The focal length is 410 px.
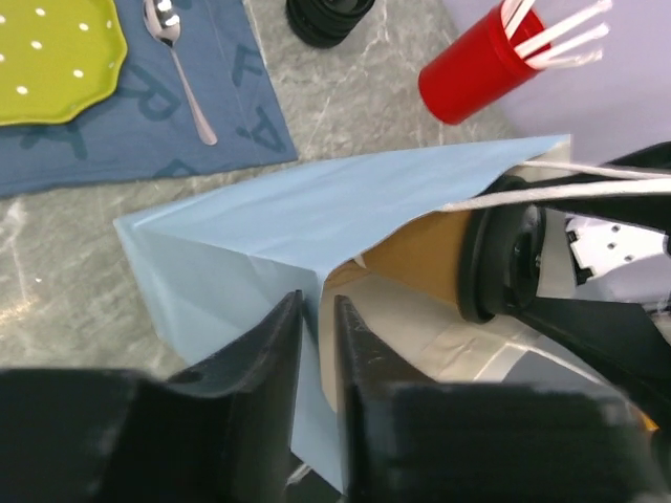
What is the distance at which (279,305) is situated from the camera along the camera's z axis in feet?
0.421

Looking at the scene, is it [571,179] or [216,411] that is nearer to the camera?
[216,411]

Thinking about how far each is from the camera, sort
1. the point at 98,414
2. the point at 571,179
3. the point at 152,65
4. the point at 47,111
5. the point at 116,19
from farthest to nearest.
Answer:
the point at 152,65
the point at 116,19
the point at 47,111
the point at 571,179
the point at 98,414

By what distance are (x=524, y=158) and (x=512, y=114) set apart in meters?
0.624

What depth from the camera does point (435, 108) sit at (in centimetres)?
62.5

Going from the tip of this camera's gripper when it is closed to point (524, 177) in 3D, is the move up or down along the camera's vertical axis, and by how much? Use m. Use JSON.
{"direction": "up", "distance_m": 0.059}

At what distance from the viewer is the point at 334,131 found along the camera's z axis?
0.528 meters

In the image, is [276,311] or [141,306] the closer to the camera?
[276,311]

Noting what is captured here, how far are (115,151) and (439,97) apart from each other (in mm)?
449

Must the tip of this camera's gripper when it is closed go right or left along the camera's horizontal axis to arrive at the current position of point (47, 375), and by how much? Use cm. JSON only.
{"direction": "left", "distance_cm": 1.8}

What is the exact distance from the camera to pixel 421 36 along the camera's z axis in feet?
2.170

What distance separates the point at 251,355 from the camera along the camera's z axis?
0.088 m

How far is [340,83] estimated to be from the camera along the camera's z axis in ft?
1.808

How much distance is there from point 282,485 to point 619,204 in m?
0.175

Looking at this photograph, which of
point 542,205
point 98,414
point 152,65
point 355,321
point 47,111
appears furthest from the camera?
point 152,65

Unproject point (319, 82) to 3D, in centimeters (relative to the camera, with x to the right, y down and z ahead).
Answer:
(-1.9, -22.4, 53.2)

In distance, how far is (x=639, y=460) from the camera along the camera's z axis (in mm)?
31

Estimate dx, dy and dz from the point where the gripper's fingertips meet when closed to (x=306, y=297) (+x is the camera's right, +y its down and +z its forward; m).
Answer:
(-0.004, -0.002, 0.004)

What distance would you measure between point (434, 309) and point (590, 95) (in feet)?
1.898

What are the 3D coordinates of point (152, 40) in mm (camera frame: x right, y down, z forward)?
(-190, -224, 425)

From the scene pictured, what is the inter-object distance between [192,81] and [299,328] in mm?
399

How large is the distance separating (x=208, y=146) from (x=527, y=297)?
0.344 meters

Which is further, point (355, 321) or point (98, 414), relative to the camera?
point (355, 321)

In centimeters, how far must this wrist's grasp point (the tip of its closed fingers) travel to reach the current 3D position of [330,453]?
8.5

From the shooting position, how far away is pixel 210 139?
43.5 cm

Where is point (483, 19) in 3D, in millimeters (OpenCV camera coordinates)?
(199, -313, 541)

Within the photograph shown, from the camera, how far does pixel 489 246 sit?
209 millimetres
